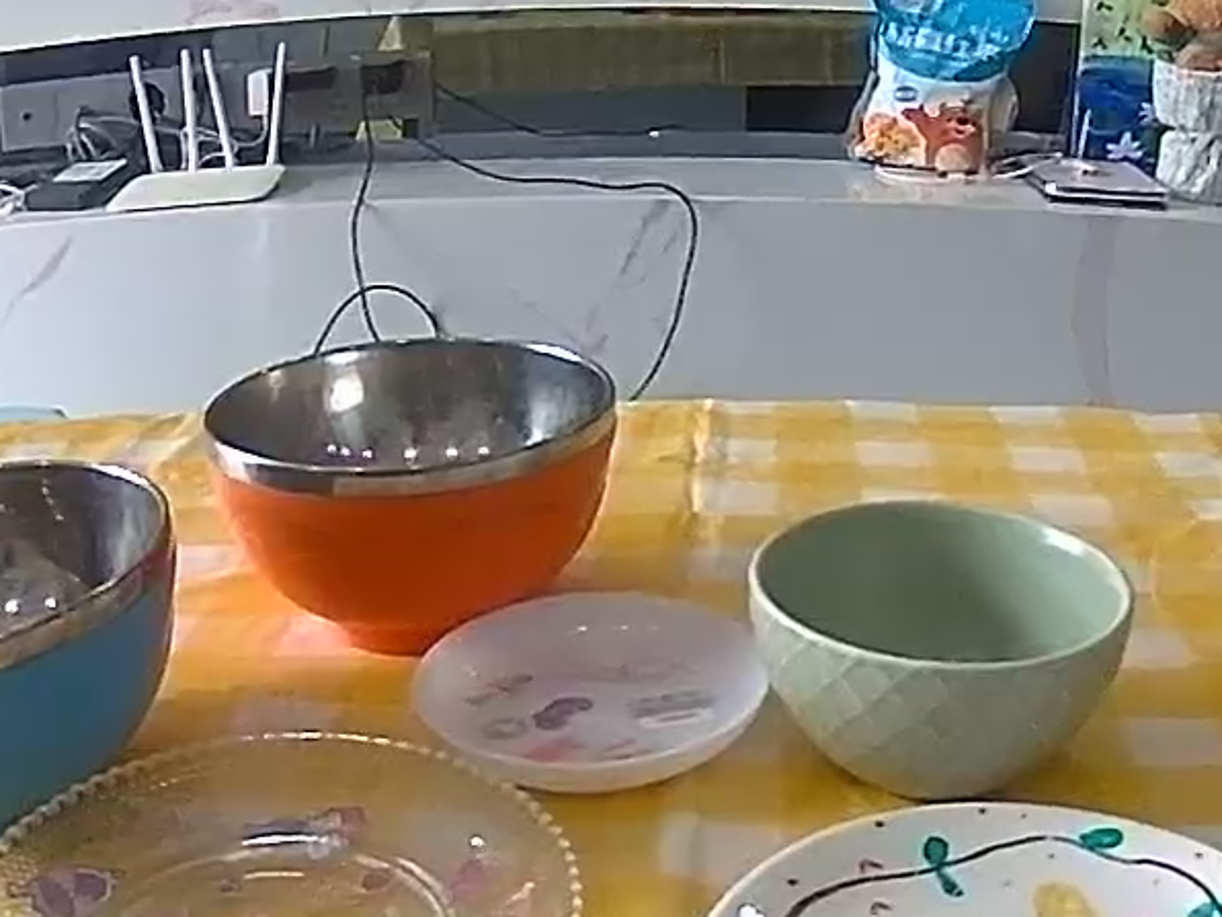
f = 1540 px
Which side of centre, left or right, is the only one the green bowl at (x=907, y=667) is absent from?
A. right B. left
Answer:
B
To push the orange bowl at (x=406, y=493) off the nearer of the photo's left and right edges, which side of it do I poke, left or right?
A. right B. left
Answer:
A
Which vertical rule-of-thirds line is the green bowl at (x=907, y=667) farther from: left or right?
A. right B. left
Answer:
B
